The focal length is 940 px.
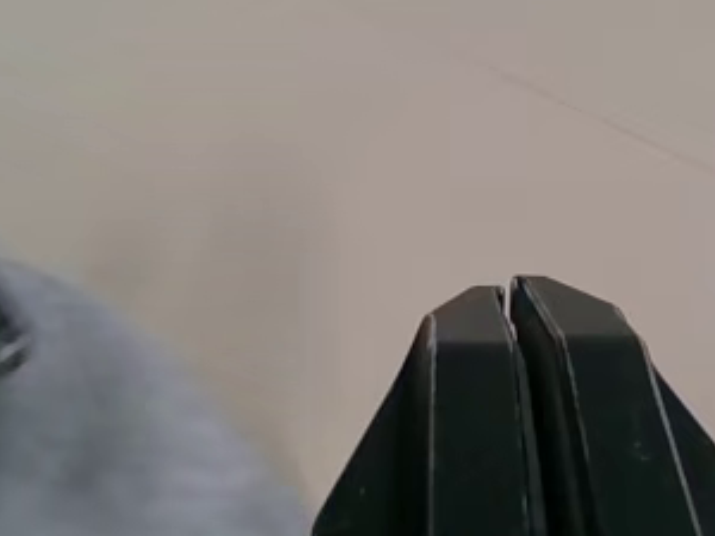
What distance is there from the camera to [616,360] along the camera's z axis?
7.1 centimetres

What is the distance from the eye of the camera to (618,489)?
0.200ft

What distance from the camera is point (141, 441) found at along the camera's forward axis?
184mm

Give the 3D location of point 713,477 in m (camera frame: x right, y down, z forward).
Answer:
(0.025, 0.015, 0.064)

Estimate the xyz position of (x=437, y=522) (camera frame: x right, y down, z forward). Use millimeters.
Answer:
(5, 16, 60)

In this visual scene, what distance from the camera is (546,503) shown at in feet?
0.21

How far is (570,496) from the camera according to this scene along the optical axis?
0.06 metres

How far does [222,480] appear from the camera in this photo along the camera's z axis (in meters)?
0.18

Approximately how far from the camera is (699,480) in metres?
0.06

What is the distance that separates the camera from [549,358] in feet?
0.24

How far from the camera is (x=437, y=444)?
0.215ft
